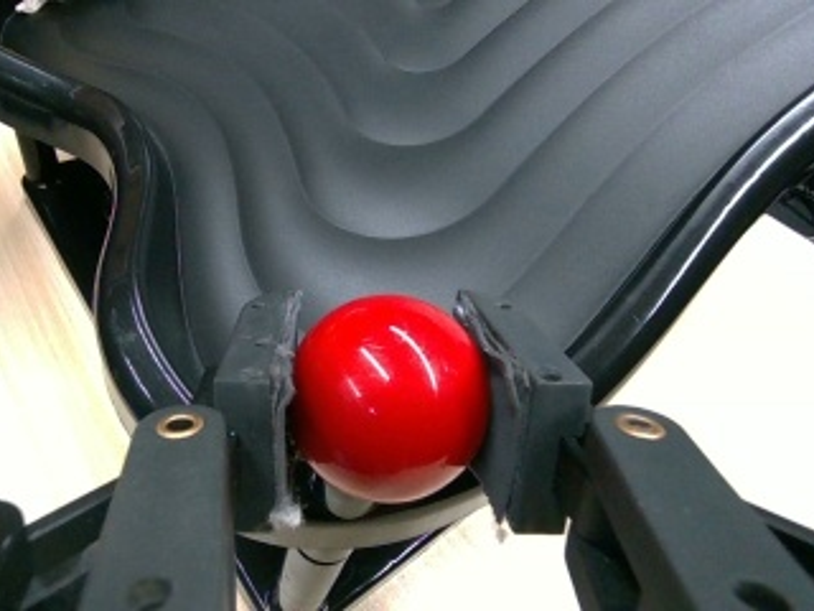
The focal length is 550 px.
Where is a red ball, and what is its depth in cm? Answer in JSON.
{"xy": [390, 365], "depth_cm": 8.0}
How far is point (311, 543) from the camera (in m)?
0.10
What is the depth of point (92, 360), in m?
0.24
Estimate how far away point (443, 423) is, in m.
0.08
